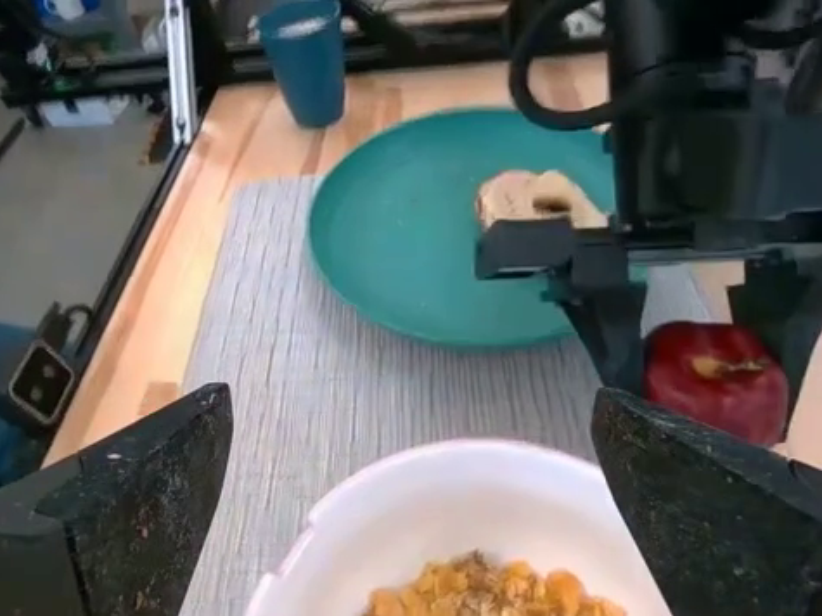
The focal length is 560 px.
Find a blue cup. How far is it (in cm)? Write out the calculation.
Position in the image: (315, 77)
Edge pixels: (272, 67), (343, 61)
Size in pixels = √((343 − 272)² + (67 − 61)²) = 71 px
Actual size ≈ 6.8 cm
Distance from the camera = focal length × actual size ÷ size in pixels = 560 × 6.8 ÷ 71 = 53.6 cm
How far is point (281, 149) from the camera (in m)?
0.580
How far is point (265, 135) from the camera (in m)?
0.603
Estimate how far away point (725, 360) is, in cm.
24.4
